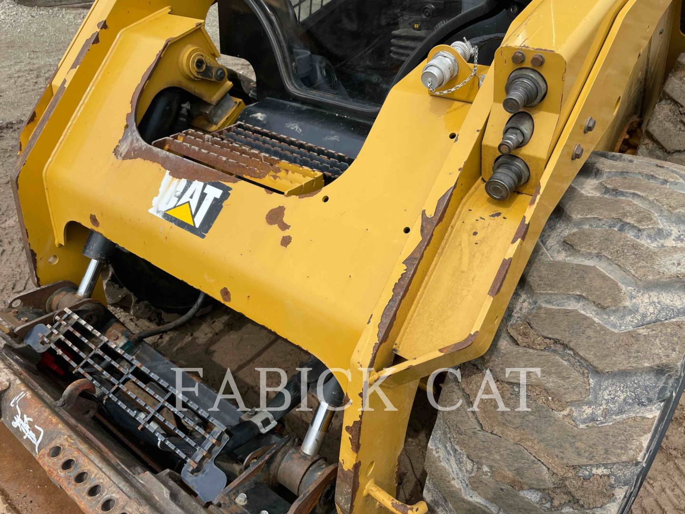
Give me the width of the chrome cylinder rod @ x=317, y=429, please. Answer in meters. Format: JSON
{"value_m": 0.03}
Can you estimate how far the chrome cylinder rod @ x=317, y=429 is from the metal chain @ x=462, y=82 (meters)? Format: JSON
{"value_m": 0.70}
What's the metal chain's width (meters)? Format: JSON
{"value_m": 0.01}
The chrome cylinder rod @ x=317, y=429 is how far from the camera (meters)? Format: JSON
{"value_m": 1.62}
